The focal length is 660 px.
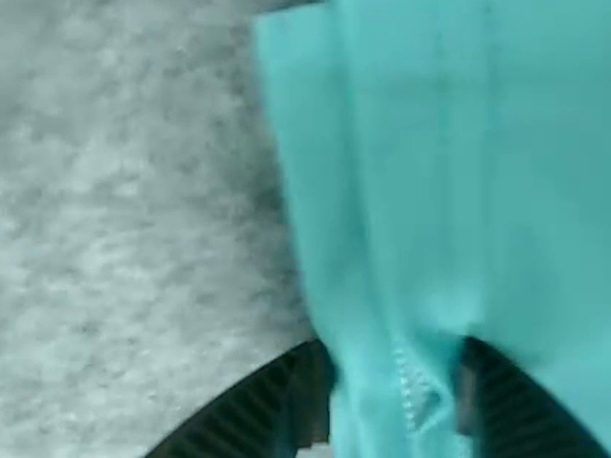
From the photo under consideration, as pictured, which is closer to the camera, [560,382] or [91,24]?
[91,24]

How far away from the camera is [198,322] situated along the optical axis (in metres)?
0.105

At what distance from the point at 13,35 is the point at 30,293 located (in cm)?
3.9

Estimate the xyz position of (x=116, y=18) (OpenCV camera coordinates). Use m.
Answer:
(-0.023, -0.026, 0.084)

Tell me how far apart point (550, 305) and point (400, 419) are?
0.107ft

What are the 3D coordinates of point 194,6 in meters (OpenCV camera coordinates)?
(-0.013, -0.027, 0.082)

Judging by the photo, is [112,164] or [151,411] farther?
[151,411]

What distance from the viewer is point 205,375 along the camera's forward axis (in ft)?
0.360

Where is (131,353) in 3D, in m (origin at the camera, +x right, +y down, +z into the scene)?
(-0.028, 0.020, 0.109)

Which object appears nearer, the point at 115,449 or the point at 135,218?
the point at 135,218

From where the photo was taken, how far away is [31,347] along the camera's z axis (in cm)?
11.0

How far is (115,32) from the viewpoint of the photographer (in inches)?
3.34

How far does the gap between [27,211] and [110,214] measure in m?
0.012

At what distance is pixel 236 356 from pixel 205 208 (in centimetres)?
2.6

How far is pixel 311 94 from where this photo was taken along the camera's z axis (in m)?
0.090

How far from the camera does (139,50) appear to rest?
8.5cm

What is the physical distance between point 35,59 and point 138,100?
0.013m

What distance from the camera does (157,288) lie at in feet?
0.336

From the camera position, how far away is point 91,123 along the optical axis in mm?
91

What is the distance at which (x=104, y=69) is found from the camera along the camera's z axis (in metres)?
0.087
